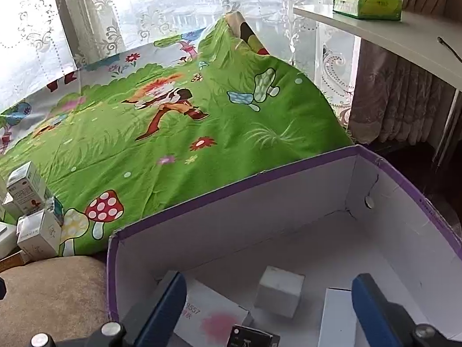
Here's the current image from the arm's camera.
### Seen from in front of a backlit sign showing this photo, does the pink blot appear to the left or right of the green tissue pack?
left

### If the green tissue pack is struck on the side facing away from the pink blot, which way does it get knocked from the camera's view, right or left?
left

